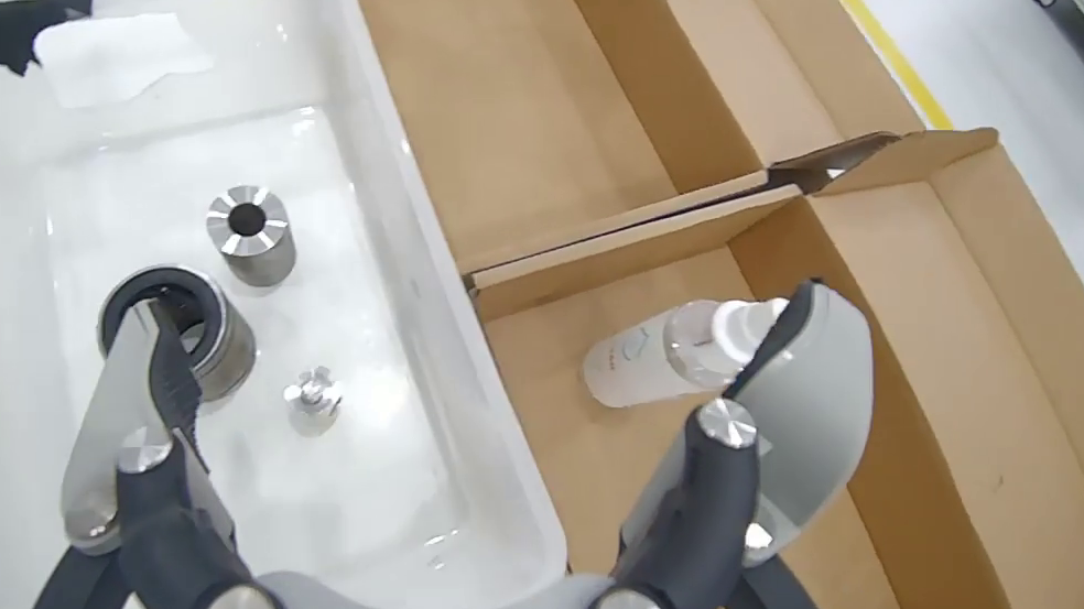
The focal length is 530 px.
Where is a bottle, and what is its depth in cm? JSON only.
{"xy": [694, 347], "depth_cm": 21.5}
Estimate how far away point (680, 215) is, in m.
0.281
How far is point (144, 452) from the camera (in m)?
0.082
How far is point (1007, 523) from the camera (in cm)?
26.4
